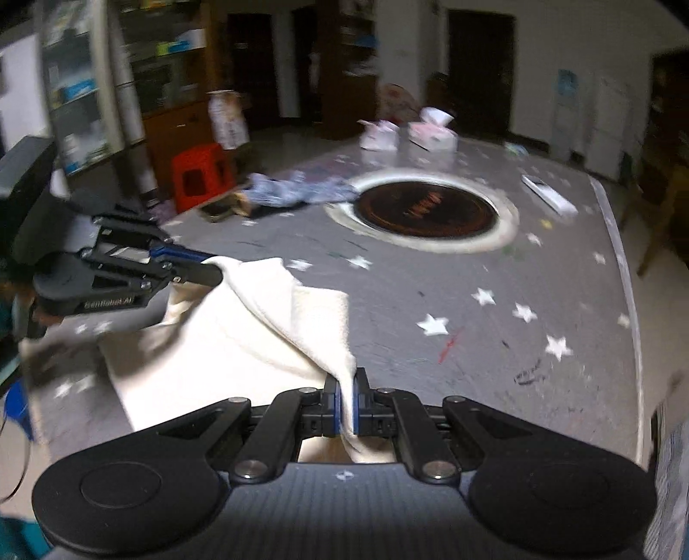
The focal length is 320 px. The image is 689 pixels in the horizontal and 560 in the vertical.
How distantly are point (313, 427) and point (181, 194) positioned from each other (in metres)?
2.162

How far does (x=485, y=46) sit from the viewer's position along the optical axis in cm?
314.9

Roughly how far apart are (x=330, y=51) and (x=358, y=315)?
13.110 ft

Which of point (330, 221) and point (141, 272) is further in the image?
point (330, 221)

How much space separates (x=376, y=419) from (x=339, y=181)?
1.741 ft

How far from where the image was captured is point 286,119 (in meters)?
4.444

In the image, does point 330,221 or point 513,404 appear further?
point 330,221

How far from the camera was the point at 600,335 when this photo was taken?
0.834 ft

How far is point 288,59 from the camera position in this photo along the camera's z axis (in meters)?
3.771

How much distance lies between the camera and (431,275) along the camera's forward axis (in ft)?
1.120

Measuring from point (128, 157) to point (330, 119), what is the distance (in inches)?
109.61

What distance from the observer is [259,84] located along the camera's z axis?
393.2 cm

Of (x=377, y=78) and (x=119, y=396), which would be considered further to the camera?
(x=377, y=78)

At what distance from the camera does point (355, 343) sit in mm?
271

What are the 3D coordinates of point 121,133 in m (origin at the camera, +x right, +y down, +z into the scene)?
(-1.203, -0.892, 1.249)

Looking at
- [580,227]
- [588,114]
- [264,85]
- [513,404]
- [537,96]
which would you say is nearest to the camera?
[513,404]

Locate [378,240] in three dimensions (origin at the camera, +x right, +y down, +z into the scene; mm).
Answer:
(44, -74, 403)

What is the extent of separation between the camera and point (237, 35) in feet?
10.898

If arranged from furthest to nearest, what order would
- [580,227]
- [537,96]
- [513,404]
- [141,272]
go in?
[537,96], [580,227], [513,404], [141,272]

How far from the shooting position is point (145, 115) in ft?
5.124

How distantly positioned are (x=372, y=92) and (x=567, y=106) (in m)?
2.729

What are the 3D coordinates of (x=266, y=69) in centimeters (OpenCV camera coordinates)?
(-117.7, -348.7, 387.3)

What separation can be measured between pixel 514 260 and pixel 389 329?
205 millimetres
